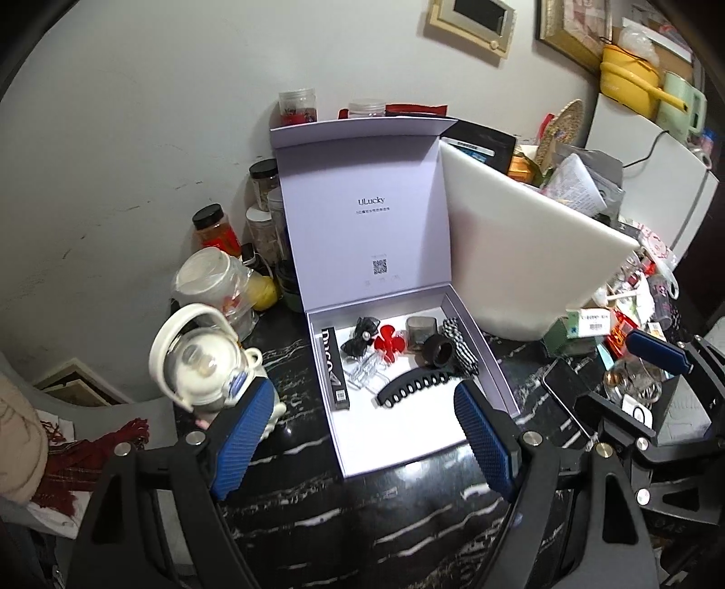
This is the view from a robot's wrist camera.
What's the spatial distance between the black marbled counter near <385, 521> and the red clip near <391, 342>?
=> 24.2 centimeters
Quick one: depth of the grey block near <419, 329>?
=> 38.6 centimeters
how much further is the spot at <500, 103> than the black marbled counter near <385, 521> from the cam
=> 24.0 centimeters
Between the spot at <253, 189> and the phone near <564, 399>, which is nearer the lens?
=> The phone near <564, 399>
how far apart the spot at <199, 105> and the checked scrunchie near <462, 349>
=> 55.6 centimeters
